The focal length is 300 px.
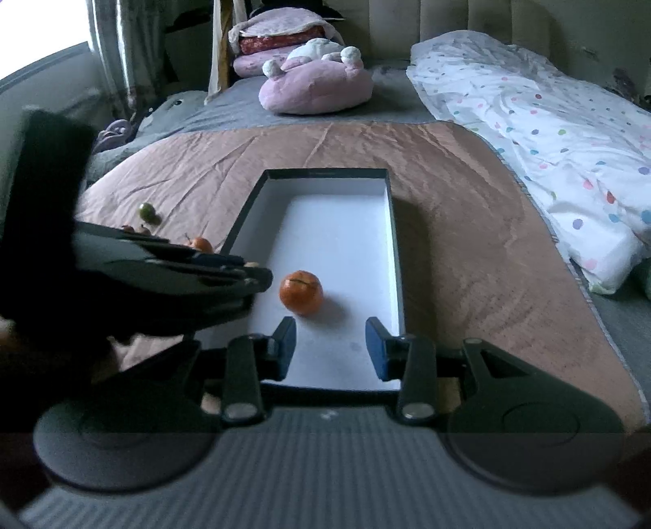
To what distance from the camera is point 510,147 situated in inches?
20.64

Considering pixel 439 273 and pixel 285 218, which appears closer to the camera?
pixel 439 273

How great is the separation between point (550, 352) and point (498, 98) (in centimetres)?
67.8

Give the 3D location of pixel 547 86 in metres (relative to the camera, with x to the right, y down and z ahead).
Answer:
(0.970, -0.729, 0.940)

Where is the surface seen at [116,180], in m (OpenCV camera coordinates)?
(-0.464, -0.150, 0.526)

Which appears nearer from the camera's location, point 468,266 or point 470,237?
point 468,266

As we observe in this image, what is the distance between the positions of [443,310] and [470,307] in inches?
1.18

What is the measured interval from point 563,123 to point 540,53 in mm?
1751

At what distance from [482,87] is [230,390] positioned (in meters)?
0.952

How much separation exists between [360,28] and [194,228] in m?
1.799

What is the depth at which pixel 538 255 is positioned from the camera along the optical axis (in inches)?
12.88

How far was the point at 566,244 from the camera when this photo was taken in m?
0.329

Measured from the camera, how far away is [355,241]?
1.197ft

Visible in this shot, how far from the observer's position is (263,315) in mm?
289

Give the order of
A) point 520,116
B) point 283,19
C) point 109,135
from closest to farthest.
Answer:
point 520,116 → point 109,135 → point 283,19

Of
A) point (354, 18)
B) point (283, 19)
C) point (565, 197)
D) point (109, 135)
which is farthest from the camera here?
point (354, 18)

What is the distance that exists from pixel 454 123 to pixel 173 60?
194.9cm

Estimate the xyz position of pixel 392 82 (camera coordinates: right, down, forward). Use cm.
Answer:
(23.8, -63.8, 101.4)

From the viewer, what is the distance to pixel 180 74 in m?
1.665

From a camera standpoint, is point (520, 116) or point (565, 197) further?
point (520, 116)

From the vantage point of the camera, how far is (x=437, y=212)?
0.402 m

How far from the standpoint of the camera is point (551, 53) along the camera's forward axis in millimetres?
1347

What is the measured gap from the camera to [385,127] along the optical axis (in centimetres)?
61.6
